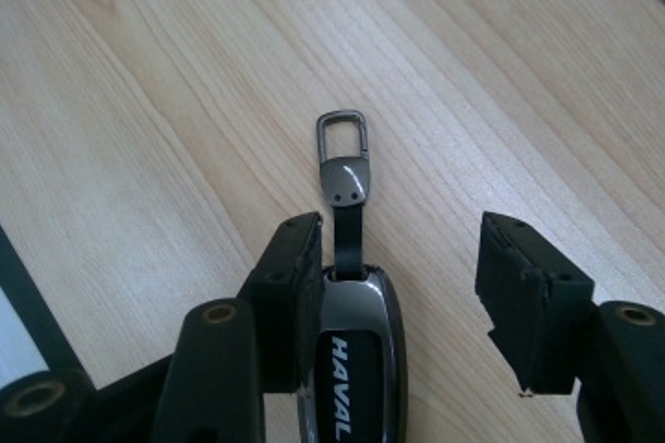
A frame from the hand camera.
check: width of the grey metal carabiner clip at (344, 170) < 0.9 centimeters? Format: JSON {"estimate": false}
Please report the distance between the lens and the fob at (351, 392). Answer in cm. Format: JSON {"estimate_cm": 14.8}
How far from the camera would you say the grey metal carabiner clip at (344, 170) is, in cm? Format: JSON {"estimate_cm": 16.5}
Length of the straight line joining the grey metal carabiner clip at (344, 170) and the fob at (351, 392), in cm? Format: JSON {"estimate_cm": 8.6}
